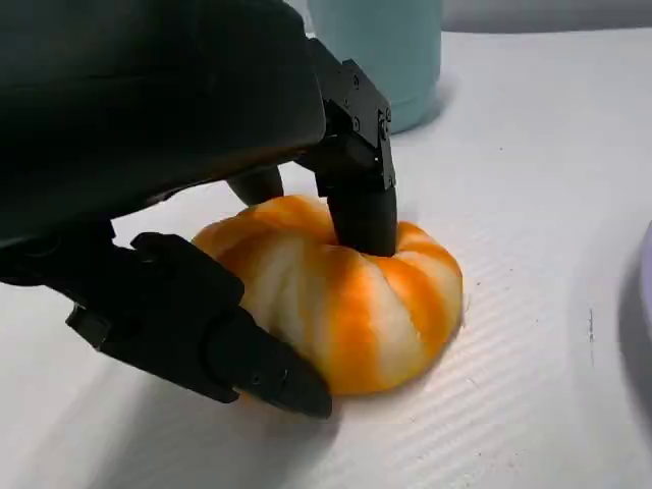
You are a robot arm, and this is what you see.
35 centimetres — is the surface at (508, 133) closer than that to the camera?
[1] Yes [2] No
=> [1] Yes
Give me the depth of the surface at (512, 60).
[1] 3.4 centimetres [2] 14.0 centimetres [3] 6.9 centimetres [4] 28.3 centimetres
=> [4] 28.3 centimetres
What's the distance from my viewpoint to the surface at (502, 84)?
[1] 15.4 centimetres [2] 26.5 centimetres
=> [2] 26.5 centimetres
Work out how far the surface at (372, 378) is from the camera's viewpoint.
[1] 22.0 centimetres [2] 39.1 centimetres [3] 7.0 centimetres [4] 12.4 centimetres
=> [4] 12.4 centimetres
